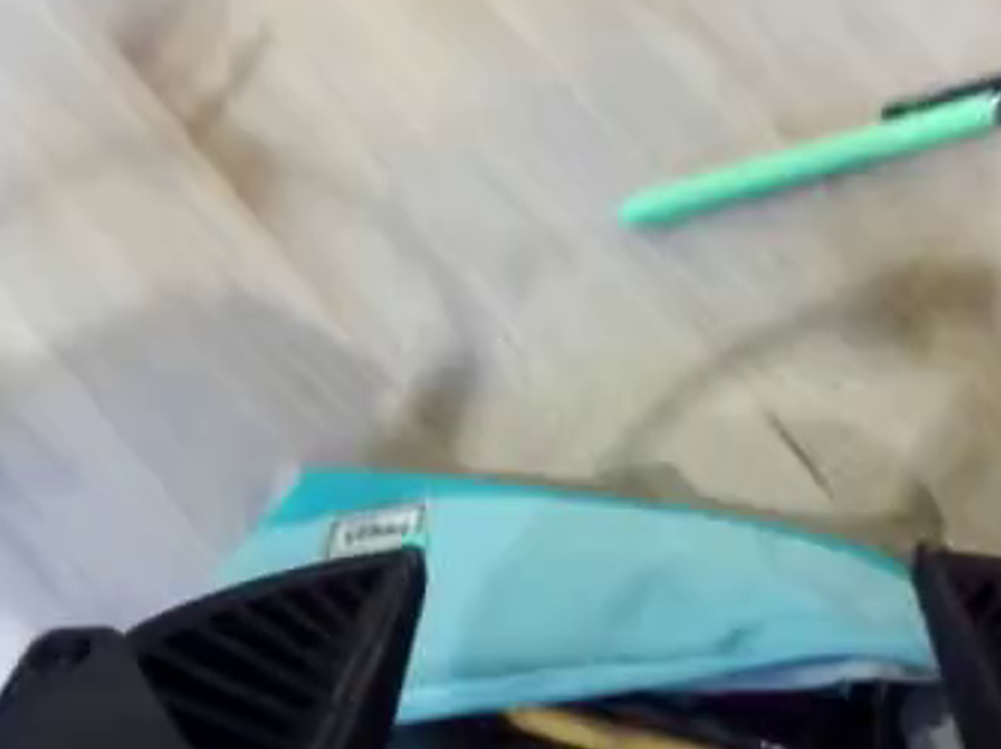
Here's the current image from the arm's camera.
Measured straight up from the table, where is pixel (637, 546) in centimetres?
4.9 cm
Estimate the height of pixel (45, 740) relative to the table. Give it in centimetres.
26.0 cm
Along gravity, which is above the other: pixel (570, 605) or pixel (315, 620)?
Pixel (315, 620)
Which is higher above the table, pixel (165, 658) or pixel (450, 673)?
Pixel (165, 658)
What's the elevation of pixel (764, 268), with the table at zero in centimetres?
0.0 cm
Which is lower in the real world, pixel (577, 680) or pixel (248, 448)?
Pixel (248, 448)
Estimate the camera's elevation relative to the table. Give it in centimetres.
34.5 cm
